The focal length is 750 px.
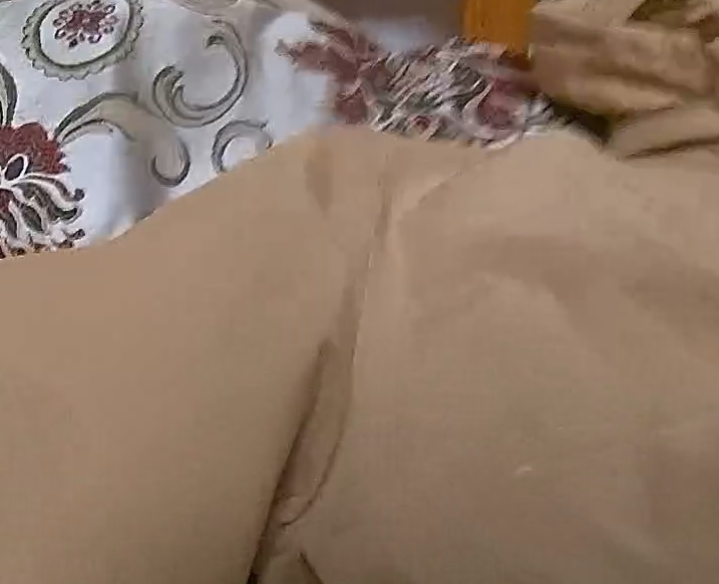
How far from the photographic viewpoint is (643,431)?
213 millimetres

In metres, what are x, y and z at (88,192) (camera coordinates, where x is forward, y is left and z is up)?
(0.319, 0.123, 0.049)

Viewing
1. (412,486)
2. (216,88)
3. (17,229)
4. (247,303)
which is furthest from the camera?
(216,88)

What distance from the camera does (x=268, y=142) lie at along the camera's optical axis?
367 mm

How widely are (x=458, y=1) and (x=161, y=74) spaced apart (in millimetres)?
194

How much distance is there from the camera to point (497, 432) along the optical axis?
0.721ft

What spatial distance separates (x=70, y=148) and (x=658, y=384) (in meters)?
0.272

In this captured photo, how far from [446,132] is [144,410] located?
0.226m

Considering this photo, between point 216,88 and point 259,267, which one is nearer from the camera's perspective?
point 259,267

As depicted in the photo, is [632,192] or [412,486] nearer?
[412,486]

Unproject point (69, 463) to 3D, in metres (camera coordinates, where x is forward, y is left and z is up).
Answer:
(0.186, 0.079, -0.041)

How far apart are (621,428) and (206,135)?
0.246m

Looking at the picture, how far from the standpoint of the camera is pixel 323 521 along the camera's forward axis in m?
0.201

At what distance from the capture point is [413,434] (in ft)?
0.728

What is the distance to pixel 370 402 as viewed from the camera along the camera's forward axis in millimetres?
233

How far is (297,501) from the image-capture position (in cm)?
20.8

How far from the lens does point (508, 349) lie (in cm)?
24.8

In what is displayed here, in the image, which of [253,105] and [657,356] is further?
[253,105]

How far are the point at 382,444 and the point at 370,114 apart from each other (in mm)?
216

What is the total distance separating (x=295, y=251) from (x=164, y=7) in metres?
0.214

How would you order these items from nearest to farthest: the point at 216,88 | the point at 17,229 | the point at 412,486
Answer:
the point at 412,486
the point at 17,229
the point at 216,88

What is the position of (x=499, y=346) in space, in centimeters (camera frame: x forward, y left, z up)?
(24.9, -4.8, -1.8)

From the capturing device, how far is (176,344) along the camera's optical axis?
224 millimetres
